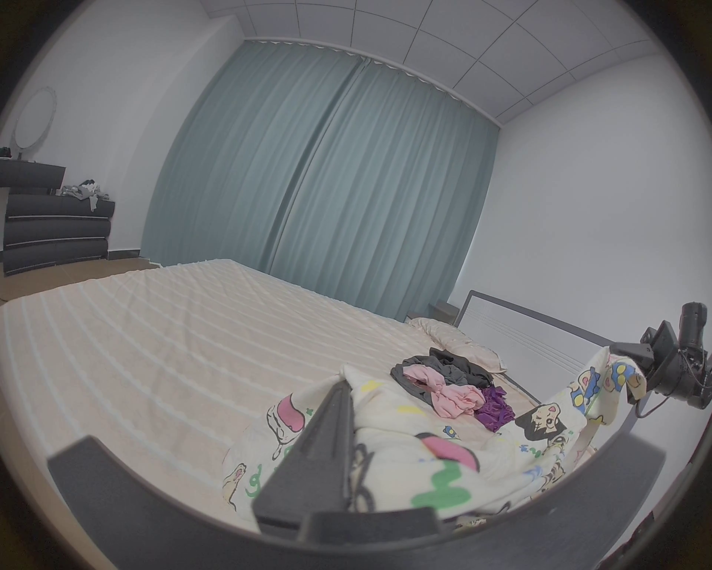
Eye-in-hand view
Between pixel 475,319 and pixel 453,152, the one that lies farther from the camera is pixel 453,152.
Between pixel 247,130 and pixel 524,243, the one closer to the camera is pixel 524,243.
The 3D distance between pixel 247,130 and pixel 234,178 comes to 0.5 meters.
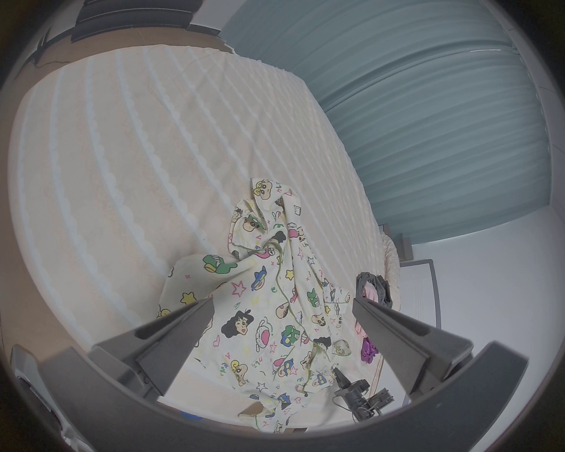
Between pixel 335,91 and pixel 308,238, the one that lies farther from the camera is pixel 335,91.
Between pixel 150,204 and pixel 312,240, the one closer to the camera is pixel 150,204.
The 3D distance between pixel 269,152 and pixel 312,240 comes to 0.3 meters.
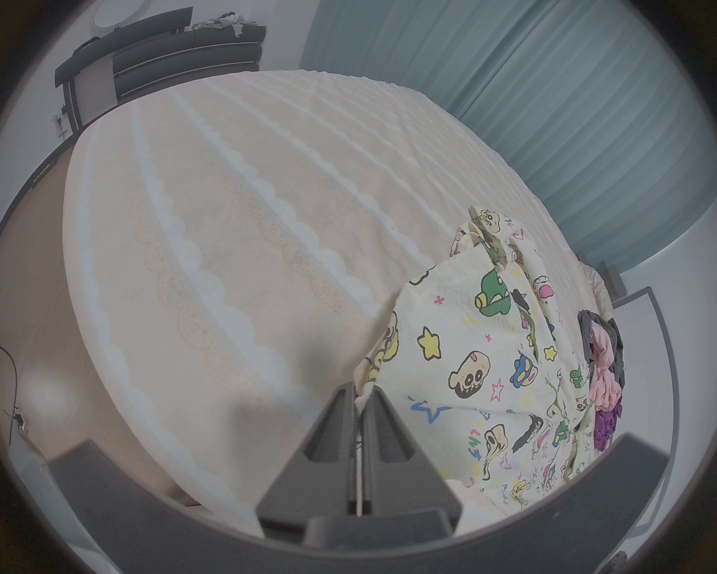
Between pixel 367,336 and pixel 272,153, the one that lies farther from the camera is pixel 272,153.
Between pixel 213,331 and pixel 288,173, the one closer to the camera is pixel 213,331.
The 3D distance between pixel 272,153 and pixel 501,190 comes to 0.6 meters.
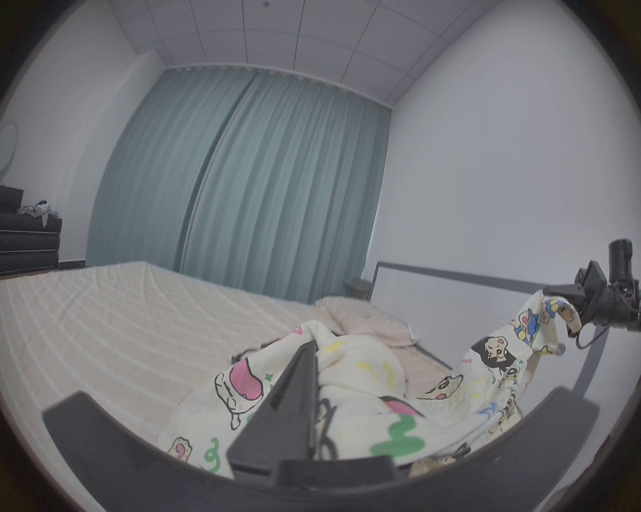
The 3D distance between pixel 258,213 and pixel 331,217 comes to 0.7 meters.
